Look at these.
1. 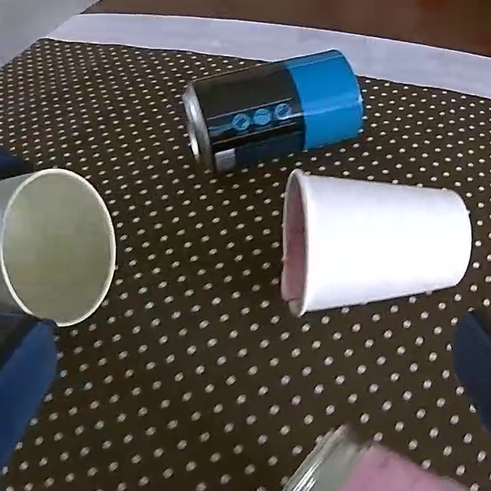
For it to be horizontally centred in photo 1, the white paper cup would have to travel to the left.
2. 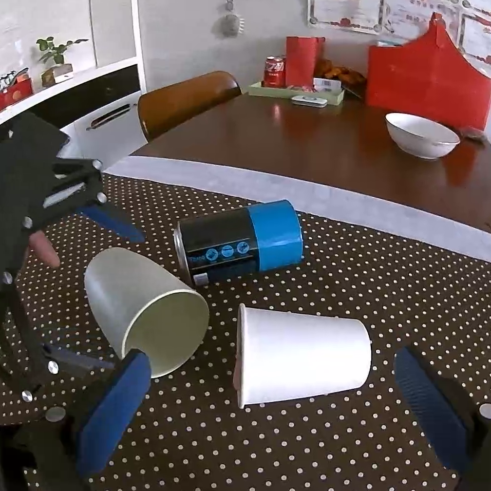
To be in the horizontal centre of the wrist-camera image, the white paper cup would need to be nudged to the right.
